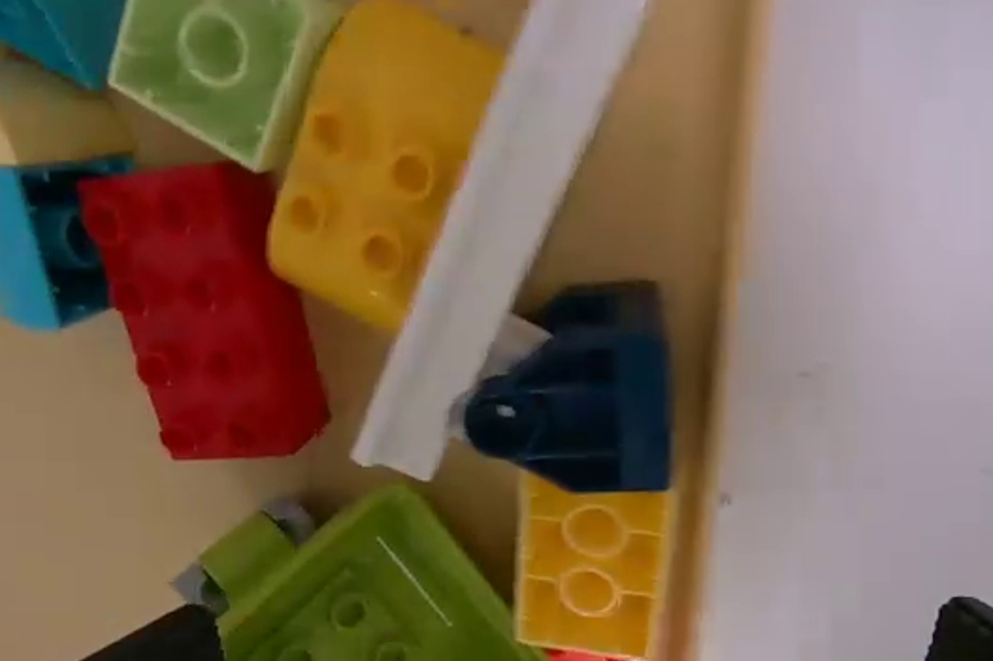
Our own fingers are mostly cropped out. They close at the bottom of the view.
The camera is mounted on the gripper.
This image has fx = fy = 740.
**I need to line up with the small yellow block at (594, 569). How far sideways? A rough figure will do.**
Right by 4 mm.

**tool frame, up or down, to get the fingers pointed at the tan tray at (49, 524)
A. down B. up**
A

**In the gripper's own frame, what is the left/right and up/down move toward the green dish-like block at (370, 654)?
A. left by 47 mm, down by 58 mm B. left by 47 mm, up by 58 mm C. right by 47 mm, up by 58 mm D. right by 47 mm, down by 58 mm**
A

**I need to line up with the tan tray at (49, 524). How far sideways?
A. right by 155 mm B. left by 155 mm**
B

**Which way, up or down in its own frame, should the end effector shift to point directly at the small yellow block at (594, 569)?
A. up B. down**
B

